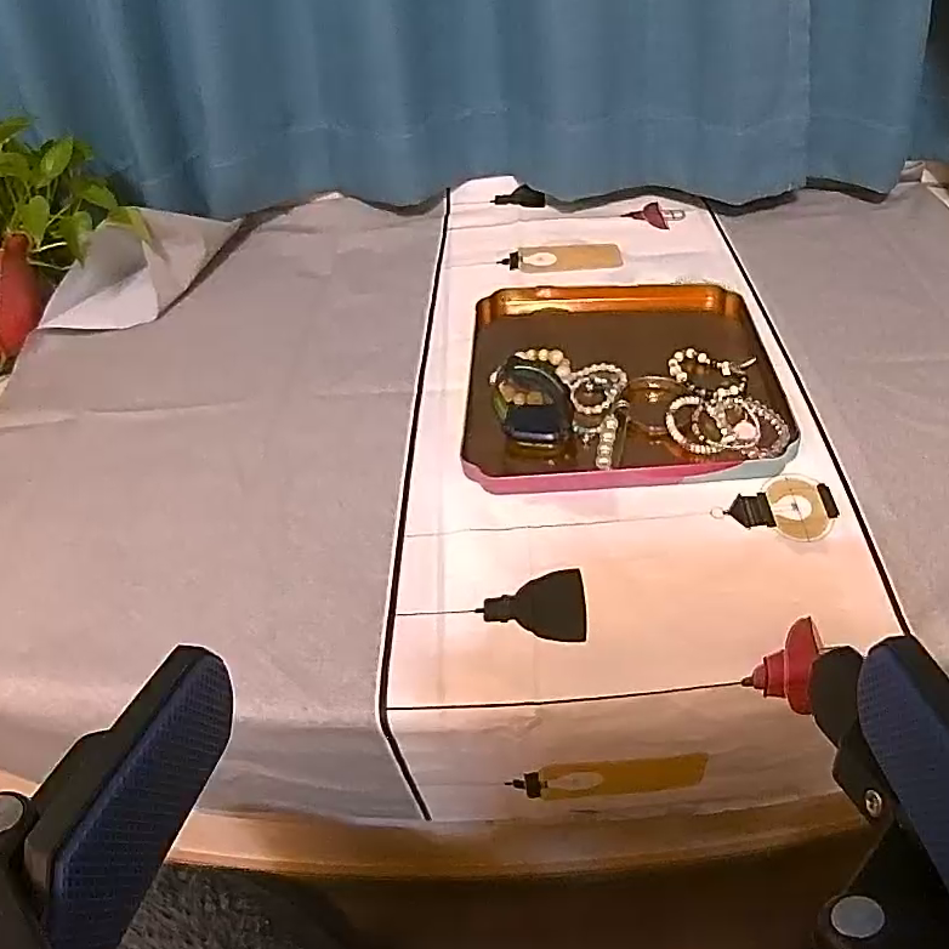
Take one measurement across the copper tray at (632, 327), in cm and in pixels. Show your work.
Real size ≈ 26.2 cm
Edges: (469, 392), (777, 377)
Apparent size = sqrt((777 - 469)^2 + (392 - 377)^2) = 308 px
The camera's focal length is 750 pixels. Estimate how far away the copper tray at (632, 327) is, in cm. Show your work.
Distance from the camera = focal length * real size / apparent size = 750 * 26.2 / 308 = 63.8 cm
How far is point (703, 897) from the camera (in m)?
0.735
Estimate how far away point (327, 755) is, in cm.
43.3
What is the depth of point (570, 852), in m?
0.686
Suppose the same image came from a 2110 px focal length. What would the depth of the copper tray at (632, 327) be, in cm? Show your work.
Distance from the camera = focal length * real size / apparent size = 2110 * 26.2 / 308 = 179.5 cm
